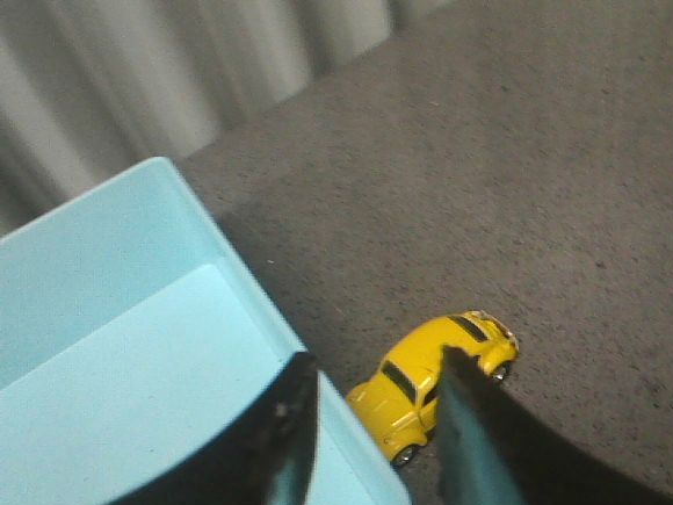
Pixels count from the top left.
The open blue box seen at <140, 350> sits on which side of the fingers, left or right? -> Left.
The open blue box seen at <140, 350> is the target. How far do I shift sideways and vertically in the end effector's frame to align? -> 15.8 cm to the left / 13.1 cm down.
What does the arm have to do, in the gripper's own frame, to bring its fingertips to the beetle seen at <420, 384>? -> 2.8 cm to the right / 9.5 cm down / 15.6 cm forward.
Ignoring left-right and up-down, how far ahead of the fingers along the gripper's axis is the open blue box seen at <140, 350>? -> Roughly 25.9 cm.
